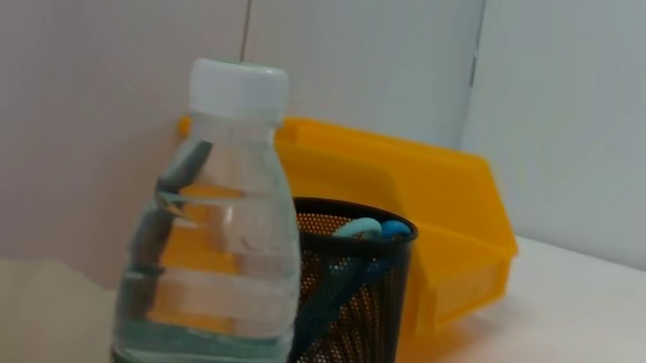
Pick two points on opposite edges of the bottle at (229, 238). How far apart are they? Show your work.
Real size ≈ 5.2 cm
Edges: (139, 227), (300, 247)
Size in the image = √((300 − 139)² + (247 − 227)²) = 162 px
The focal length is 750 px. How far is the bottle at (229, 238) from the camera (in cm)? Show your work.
Depth = focal length × real size / size in the image = 750 × 5.2 / 162 = 24.1 cm
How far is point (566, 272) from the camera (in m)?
0.749
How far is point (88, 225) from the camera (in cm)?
49.2
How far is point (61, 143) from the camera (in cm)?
46.5
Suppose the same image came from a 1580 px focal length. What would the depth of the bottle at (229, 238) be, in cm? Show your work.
Depth = focal length × real size / size in the image = 1580 × 5.2 / 162 = 50.7 cm
